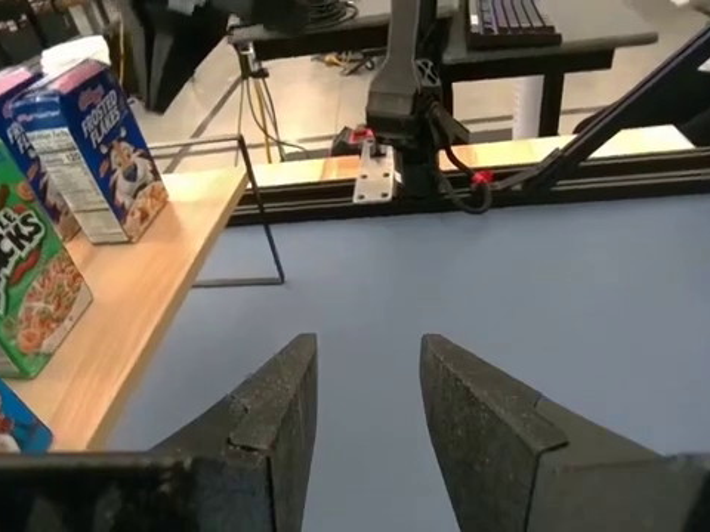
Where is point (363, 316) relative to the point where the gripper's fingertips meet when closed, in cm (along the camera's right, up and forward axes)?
(0.4, -3.2, 38.1)

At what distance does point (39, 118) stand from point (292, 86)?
360.1 centimetres

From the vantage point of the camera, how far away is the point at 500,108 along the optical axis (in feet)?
9.528

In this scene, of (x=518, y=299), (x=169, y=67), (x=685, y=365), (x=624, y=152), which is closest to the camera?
(x=169, y=67)

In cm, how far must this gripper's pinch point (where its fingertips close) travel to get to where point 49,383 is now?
25.0

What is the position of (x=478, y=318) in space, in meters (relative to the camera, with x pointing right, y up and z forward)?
(0.118, -0.051, 0.469)

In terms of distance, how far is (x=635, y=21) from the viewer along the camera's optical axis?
91.7 cm

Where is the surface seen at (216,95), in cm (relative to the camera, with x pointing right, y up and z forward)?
(-111.2, 136.9, 378.3)

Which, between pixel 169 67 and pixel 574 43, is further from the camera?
pixel 574 43

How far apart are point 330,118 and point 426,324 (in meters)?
2.832

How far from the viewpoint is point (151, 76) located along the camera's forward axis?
0.327 metres

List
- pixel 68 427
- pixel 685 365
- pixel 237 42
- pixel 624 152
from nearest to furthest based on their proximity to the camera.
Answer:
pixel 68 427 → pixel 685 365 → pixel 624 152 → pixel 237 42

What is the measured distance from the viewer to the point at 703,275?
476 millimetres

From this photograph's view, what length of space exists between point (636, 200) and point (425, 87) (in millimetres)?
288

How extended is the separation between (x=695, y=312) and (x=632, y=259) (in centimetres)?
8.3

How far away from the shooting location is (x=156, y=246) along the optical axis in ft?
1.221

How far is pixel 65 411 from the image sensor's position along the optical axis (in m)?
0.254

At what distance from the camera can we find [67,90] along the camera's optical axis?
314mm

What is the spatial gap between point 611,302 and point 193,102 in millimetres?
3830

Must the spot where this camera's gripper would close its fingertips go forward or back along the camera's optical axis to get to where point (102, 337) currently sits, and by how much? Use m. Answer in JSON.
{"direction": "forward", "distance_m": 0.186}

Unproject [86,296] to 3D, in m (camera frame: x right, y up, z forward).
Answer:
(-0.186, -0.021, 0.319)

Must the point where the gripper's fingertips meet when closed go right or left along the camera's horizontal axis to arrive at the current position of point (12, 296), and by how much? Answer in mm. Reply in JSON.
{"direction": "left", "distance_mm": 197}

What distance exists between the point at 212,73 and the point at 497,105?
2.612 meters

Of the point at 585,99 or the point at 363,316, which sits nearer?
the point at 363,316

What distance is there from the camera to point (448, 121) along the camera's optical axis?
1.936 feet

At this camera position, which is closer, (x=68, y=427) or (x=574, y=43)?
(x=68, y=427)

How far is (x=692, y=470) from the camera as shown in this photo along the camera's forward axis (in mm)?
38
